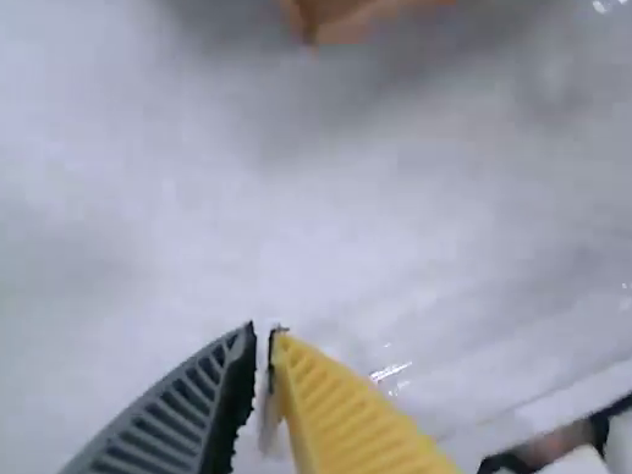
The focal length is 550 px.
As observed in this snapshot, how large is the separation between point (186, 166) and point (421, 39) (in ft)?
0.278

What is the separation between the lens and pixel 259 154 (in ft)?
0.604

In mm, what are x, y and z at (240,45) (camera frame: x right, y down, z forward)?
(-24, -59, 174)

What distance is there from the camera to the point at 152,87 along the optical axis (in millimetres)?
178

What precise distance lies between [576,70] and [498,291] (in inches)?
2.97

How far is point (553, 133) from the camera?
180mm

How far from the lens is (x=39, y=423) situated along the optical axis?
220 millimetres

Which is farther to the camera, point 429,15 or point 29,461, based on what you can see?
point 29,461

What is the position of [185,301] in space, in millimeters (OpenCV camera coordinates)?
(-48, 24, 202)

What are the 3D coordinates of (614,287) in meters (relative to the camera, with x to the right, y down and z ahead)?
(0.105, 0.018, 0.197)

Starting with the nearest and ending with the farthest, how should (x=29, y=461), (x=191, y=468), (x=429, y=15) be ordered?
(x=191, y=468), (x=429, y=15), (x=29, y=461)

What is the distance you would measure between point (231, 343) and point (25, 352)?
0.434ft

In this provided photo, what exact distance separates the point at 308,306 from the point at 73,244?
0.285ft

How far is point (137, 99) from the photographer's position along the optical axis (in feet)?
0.589

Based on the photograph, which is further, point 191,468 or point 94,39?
point 94,39

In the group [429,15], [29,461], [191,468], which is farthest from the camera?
[29,461]

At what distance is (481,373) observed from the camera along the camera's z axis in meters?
0.208

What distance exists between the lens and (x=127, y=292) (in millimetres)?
201

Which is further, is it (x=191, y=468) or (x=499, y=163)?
(x=499, y=163)

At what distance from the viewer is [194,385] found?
4.05 inches

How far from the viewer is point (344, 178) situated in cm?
18.6

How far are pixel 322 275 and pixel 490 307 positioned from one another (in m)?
0.062

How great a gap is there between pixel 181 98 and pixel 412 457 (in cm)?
13.5
